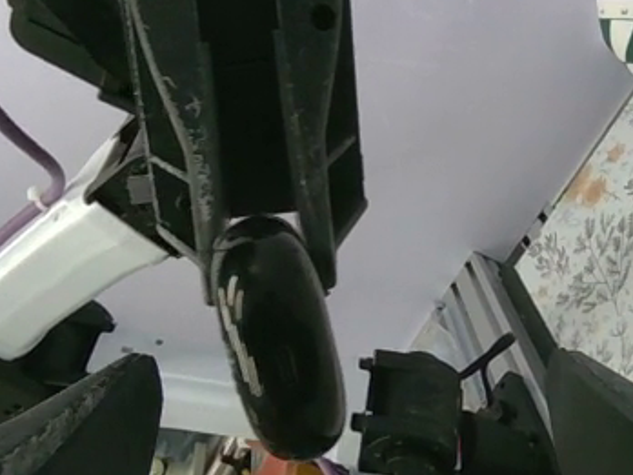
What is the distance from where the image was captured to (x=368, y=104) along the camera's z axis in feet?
2.570

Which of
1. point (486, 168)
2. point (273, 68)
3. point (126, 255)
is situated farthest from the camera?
point (486, 168)

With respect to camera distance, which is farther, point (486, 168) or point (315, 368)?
point (486, 168)

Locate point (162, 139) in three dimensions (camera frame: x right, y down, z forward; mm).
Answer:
(-49, -31, 257)

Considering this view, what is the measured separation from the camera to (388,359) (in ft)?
1.855

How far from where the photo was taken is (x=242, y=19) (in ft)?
0.753

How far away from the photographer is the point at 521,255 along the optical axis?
2.588ft

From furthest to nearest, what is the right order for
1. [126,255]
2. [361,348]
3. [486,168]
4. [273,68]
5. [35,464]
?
[361,348]
[486,168]
[126,255]
[273,68]
[35,464]

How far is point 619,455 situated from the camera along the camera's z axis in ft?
0.342

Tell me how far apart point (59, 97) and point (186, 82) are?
60.1 centimetres

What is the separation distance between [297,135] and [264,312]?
2.62 inches

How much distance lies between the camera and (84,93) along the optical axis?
77.3 cm

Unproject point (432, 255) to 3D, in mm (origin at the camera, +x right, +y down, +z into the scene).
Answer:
(128, 21, 860)

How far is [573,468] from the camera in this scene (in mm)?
126

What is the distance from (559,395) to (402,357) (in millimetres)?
436

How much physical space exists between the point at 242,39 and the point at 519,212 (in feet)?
2.151

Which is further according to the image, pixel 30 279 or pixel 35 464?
pixel 30 279

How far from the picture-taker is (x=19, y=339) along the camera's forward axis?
0.499 meters

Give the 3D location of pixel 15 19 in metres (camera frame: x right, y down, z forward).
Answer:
(-0.125, -0.091, 0.337)

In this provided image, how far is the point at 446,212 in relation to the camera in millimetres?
836

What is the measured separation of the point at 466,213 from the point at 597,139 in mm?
153

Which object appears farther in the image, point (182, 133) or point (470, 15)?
point (470, 15)

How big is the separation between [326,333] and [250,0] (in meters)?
0.112
